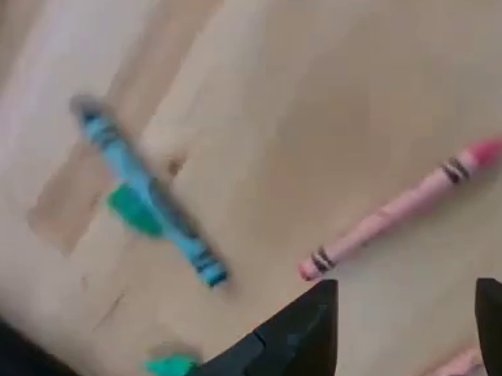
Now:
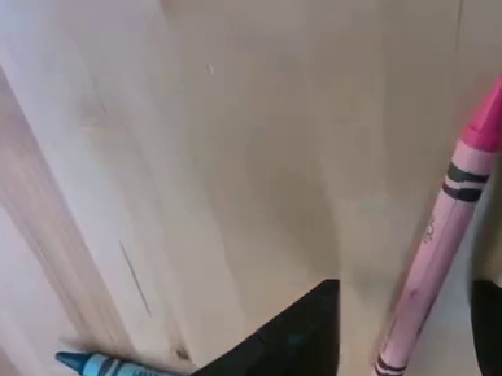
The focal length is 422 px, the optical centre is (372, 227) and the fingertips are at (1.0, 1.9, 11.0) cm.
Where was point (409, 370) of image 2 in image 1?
[340, 268]
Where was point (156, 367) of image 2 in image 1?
[142, 161]
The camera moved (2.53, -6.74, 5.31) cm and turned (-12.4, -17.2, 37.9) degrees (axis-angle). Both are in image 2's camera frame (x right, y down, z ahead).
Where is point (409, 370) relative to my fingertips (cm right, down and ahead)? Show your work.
Match in image 1: (340, 268)
Lens distortion: small
Corrected for the turn = (340, 268) rotated by (12.4, 17.2, -37.9) degrees = (463, 152)
Parallax in y = 152 - 370 = -218 px
Pixels from centre = 152 - 227 = -75 px
Depth = (focal length * move down - pixels from centre * move ahead) / parallax = (422 * (-6.74) - (-75) * 5.31) / (-218) = (-2844.28 - (-398.25)) / (-218) = -2446.03 / (-218) = 11.2 cm
Right of the camera = (x - centre x) * depth / focal length = (409 - 372) * 11.2 / 422 = 1.0 cm
Down from the camera = (y - centre y) * depth / focal length = (370 - 227) * 11.2 / 422 = 3.8 cm
From the fingertips = (right, down, depth) - fingertips = (1.0, 3.8, 11.2) - (1.0, 1.9, 11.0) = (0.0, 1.9, 0.2) cm
If I closed now, would that point be between the fingertips? no
